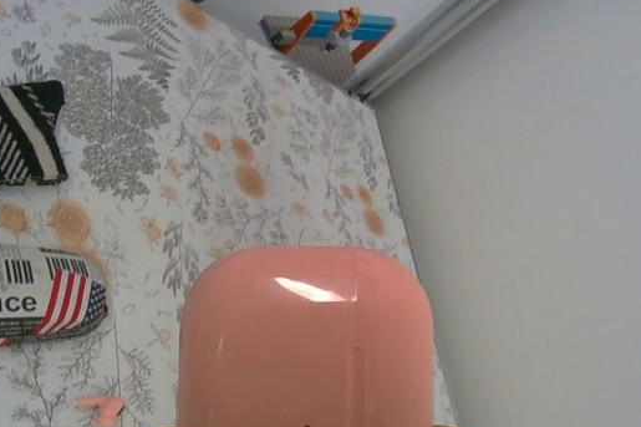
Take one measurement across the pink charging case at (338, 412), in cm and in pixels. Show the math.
Physical size ≈ 4.2 cm
Edges: (178, 412), (431, 412)
Size in pixels = 431 - 178 = 253 px
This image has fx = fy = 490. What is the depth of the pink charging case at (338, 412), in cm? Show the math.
Distance = focal length * physical size / size in pixels = 490 * 4.2 / 253 = 8.1 cm
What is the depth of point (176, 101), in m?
0.490
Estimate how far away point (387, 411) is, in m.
0.078
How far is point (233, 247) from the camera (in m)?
0.467
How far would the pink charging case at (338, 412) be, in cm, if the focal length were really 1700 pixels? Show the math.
Distance = focal length * physical size / size in pixels = 1700 * 4.2 / 253 = 28.2 cm
